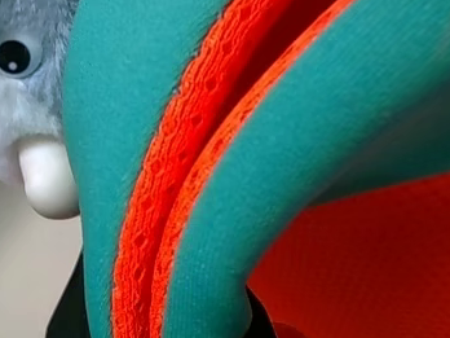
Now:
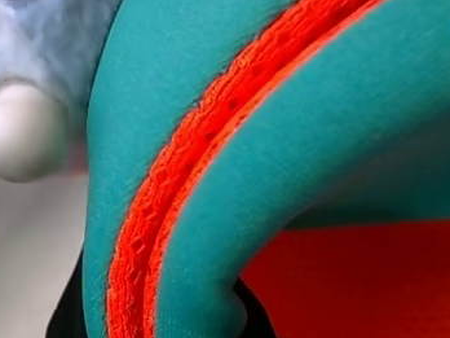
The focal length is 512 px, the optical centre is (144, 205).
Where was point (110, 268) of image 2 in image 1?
moved
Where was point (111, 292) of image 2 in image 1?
moved
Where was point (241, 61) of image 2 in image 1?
moved
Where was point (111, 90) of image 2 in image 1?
moved
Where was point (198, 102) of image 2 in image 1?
moved
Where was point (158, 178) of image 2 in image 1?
moved
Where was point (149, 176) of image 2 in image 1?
moved
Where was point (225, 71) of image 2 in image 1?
moved
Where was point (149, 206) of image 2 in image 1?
moved
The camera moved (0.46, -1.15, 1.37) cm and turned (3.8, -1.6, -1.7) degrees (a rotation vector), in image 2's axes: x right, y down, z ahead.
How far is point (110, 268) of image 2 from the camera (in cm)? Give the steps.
In image 1: it moved, so can't triangulate
Depth by eye ≈ 7.3 cm
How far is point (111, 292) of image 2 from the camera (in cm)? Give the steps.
In image 1: it moved, so can't triangulate
Depth by eye ≈ 7.3 cm
